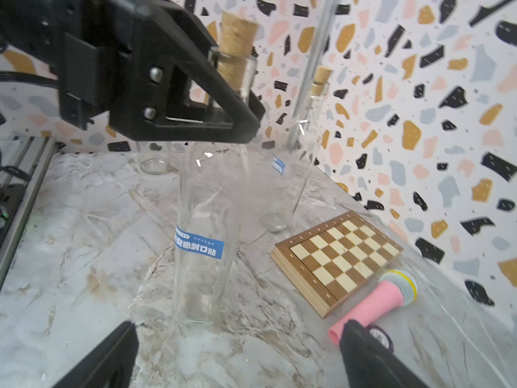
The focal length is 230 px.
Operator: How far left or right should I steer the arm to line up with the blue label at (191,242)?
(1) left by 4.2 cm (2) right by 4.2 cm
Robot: (1) left by 4.2 cm
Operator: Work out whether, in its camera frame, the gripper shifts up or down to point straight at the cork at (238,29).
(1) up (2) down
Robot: (1) up
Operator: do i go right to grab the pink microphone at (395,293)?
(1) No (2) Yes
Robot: (2) Yes
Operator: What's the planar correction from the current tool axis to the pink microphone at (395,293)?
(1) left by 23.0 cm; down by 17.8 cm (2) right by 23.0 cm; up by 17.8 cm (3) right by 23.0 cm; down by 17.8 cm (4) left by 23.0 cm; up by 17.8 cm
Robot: (3) right by 23.0 cm; down by 17.8 cm
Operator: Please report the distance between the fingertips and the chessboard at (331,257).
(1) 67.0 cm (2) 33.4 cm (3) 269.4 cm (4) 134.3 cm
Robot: (2) 33.4 cm
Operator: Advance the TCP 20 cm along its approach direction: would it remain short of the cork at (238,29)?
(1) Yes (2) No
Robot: (2) No
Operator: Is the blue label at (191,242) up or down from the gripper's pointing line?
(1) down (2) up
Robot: (1) down
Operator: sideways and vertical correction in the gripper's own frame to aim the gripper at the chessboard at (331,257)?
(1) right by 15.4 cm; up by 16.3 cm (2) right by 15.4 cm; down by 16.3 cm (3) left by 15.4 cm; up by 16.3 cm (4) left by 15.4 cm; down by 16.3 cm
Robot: (2) right by 15.4 cm; down by 16.3 cm
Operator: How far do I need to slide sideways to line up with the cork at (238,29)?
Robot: Left by 0.2 cm
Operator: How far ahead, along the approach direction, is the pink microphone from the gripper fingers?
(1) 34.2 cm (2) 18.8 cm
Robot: (2) 18.8 cm
